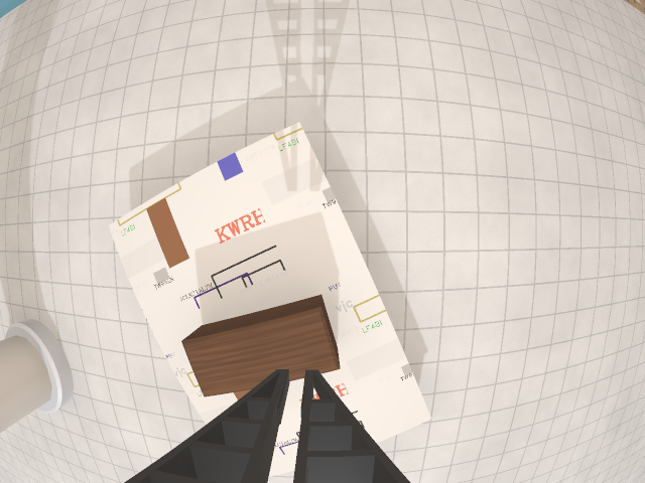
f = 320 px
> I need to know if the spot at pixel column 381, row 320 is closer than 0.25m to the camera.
yes
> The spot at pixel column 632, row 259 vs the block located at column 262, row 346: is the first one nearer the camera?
no
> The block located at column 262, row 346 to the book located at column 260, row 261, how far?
0.049m
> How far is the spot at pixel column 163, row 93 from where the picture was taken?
0.196m
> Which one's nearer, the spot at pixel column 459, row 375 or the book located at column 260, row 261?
the book located at column 260, row 261
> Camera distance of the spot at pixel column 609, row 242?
0.199m
